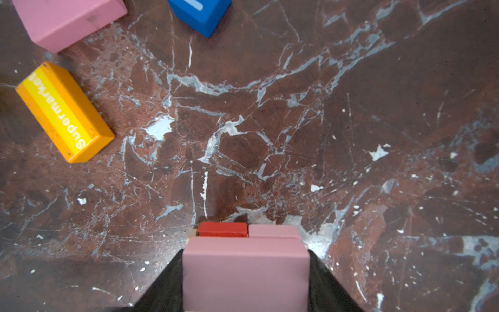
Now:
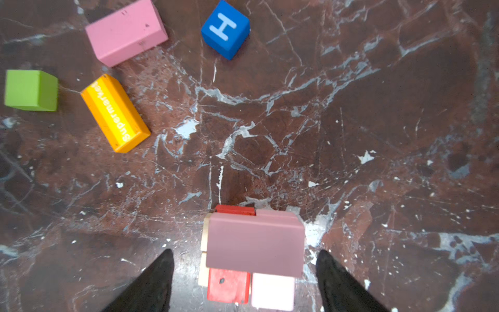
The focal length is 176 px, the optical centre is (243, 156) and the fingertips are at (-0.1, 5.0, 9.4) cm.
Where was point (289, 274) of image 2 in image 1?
out of view
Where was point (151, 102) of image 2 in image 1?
[113, 96]
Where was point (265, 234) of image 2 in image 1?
[259, 266]
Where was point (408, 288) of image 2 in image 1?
[427, 300]
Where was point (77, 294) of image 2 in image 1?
out of view
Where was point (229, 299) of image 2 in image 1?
out of view
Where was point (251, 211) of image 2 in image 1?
[243, 231]
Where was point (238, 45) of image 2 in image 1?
[218, 17]
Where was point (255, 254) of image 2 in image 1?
[246, 292]
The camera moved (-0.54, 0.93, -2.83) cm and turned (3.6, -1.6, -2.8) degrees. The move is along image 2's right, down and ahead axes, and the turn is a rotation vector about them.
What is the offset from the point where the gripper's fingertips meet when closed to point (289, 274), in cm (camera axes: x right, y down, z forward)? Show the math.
In image 1: out of view, so can't triangulate
Depth by eye ≈ 10.8 cm
Right of the camera ≈ 2.8 cm
Down from the camera ≈ 6.8 cm
From the fingertips = (right, down, depth) - fingertips = (2.8, 6.8, 10.8) - (-0.1, 5.0, 9.4) = (2.9, 1.8, 1.4) cm
Would closing now pinch that exact spot? no
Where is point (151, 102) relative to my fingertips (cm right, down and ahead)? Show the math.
In image 1: (113, 96)
Lens distortion: small
With the camera's turn undone = (113, 96) rotated by (-3.6, 1.6, 2.8) degrees = (126, 103)
Shift in x = 126 - 151 = -25 px
Pixels from centre = 126 - 243 = -117 px
Depth = (focal length * move right - pixels from centre * move ahead) / shift = (176 * (-0.54) - (-117) * (-2.83)) / (-25) = (-95.04 - 331.11) / (-25) = -426.15 / (-25) = 17.0 cm
Right of the camera ≈ -8.9 cm
Down from the camera ≈ -4.9 cm
From the fingertips = (right, down, depth) - fingertips = (-8.9, -4.9, 17.0) - (-0.1, 5.0, 9.4) = (-8.8, -9.9, 7.6) cm
Would closing now pinch that exact spot? no
